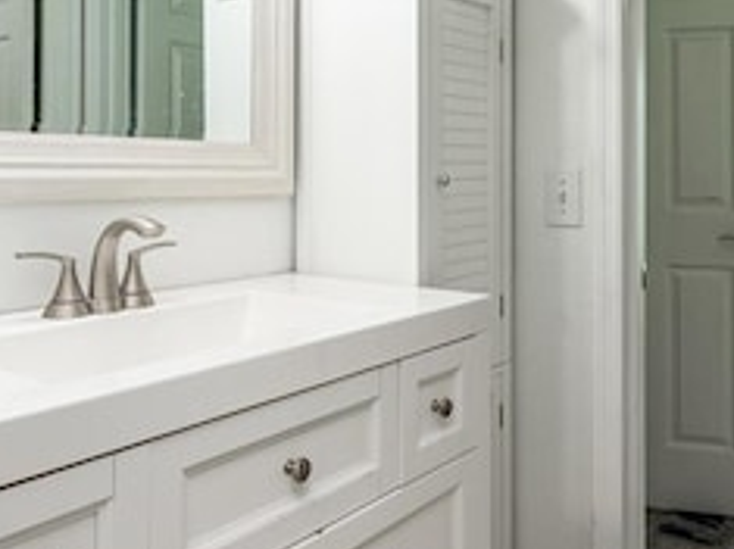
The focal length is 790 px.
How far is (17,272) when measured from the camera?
1321 mm

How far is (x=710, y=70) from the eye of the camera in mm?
2597

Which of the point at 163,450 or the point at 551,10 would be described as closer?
the point at 163,450

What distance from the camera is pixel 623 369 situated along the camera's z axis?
5.55 feet

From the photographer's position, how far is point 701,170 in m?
2.67

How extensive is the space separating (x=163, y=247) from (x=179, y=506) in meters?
0.69

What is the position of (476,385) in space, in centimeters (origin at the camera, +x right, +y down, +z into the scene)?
(19, 18, 134)

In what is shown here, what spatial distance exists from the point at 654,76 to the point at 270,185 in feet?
5.58

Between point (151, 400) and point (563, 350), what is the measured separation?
1.12 meters

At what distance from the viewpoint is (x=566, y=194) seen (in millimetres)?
1716

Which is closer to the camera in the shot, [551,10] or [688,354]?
[551,10]

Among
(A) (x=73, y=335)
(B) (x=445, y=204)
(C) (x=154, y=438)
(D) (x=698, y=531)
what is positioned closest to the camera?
(C) (x=154, y=438)

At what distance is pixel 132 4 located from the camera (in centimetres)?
144

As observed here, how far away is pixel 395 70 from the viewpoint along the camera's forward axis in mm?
1547

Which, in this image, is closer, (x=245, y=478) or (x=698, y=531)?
(x=245, y=478)

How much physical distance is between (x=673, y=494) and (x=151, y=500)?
239 centimetres

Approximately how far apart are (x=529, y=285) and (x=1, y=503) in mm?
1265

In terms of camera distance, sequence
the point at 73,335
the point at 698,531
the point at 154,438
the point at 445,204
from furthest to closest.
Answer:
the point at 698,531
the point at 445,204
the point at 73,335
the point at 154,438

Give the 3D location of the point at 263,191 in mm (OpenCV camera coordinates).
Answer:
(-205, -184, 1662)

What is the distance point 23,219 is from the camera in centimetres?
132

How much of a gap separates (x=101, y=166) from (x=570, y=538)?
49.6 inches

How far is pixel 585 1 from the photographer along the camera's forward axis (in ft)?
5.34

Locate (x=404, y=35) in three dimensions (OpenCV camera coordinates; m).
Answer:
(0.08, -0.48, 1.52)
